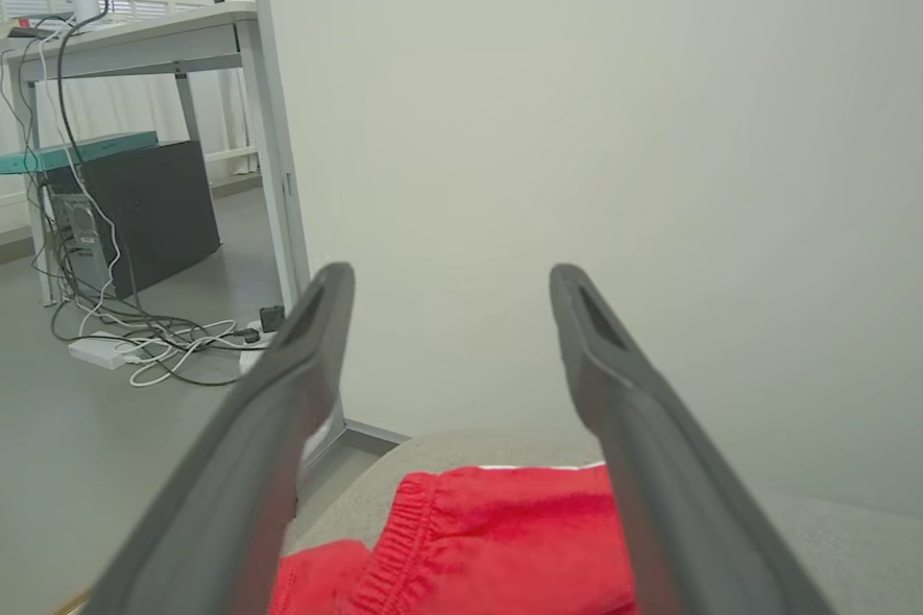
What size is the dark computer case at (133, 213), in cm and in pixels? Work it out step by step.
True size ≈ 42.8 cm
Endpoints: (120, 153), (150, 284)
Size in pixels = sqrt((150 - 120)^2 + (284 - 153)^2) = 134 px
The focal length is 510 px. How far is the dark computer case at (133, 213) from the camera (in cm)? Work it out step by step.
Distance = focal length * true size / size in pixels = 510 * 42.8 / 134 = 162.9 cm
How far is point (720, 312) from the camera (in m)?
0.561
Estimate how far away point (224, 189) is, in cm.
294.0
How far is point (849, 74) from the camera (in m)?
0.450
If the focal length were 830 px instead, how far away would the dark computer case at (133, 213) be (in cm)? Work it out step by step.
Distance = focal length * true size / size in pixels = 830 * 42.8 / 134 = 265.1 cm
